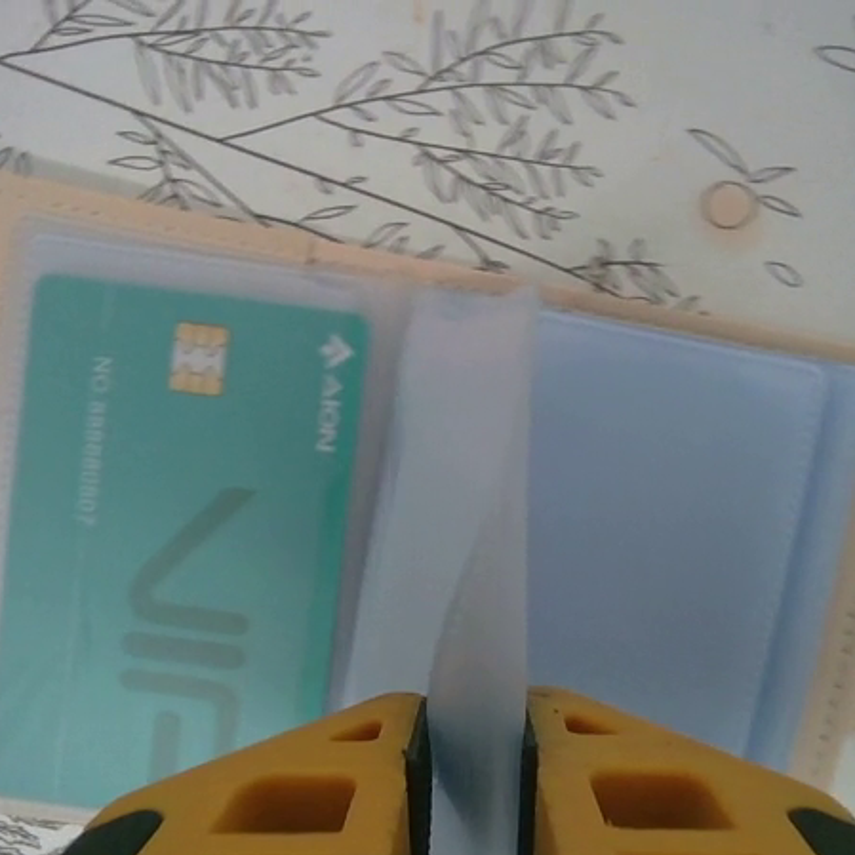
If this photo were flipped horizontally, which side would the card holder at [676, 516] be on, left or right?
1. left
2. right
Answer:
1. left
If the wrist turned the camera away from the card holder at [676, 516], would it be turning right or left?
1. left
2. right
Answer:
1. left
